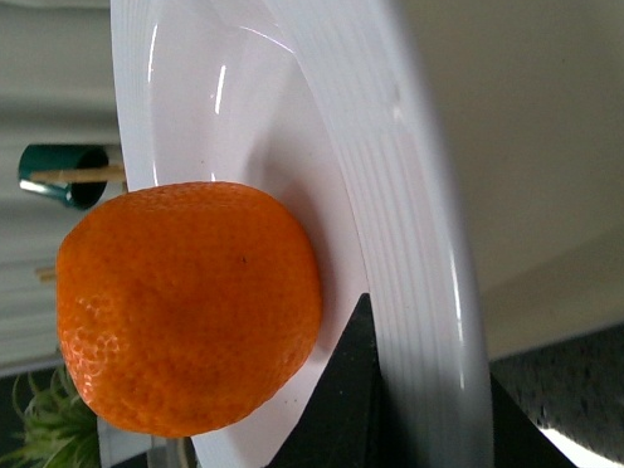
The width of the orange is 7 cm.
